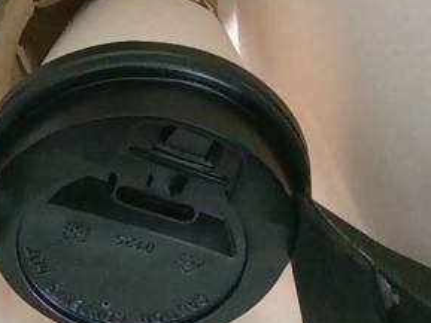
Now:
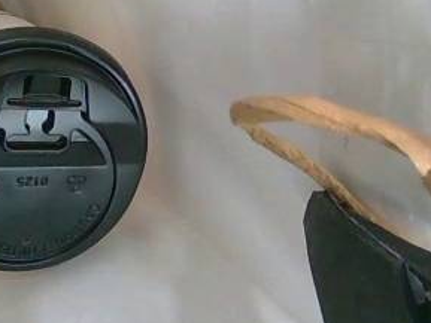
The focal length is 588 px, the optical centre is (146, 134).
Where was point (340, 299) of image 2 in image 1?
on the gripper
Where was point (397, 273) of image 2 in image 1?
on the gripper
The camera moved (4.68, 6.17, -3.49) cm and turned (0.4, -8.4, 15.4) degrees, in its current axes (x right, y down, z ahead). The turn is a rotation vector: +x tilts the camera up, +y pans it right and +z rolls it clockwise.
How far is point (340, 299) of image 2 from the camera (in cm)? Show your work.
Match in image 1: it moves with the camera, so can't triangulate
Estimated depth ~ 12.3 cm
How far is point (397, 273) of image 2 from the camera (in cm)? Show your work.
Match in image 1: it moves with the camera, so can't triangulate
Estimated depth ~ 9.6 cm
